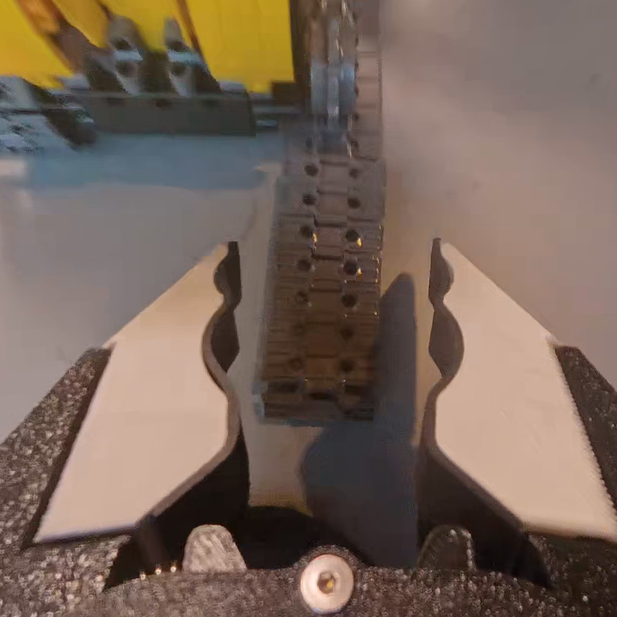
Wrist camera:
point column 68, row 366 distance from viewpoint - 17.2 centimetres
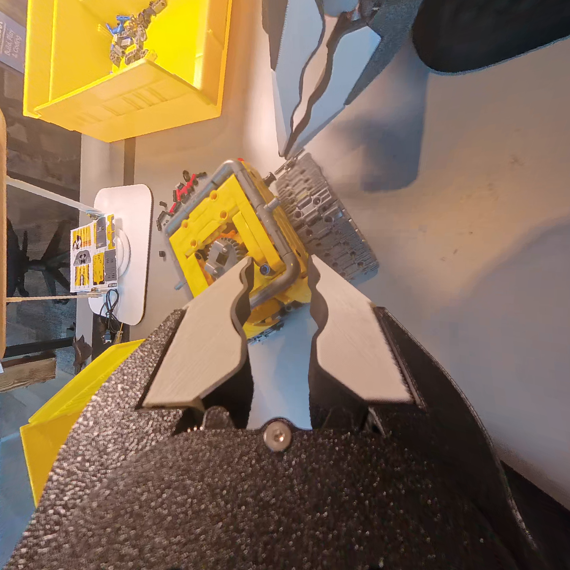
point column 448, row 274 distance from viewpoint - 19.8 centimetres
